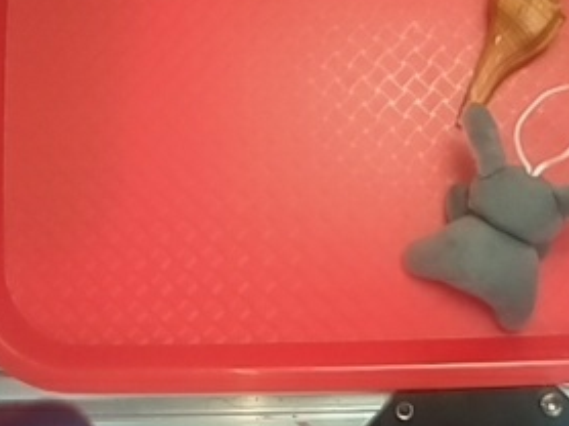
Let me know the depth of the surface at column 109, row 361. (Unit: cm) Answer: 30.3 centimetres
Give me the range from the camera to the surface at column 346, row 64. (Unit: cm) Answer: 30.2 centimetres
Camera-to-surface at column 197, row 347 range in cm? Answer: 30.4 centimetres
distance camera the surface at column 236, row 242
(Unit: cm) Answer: 30.5 centimetres
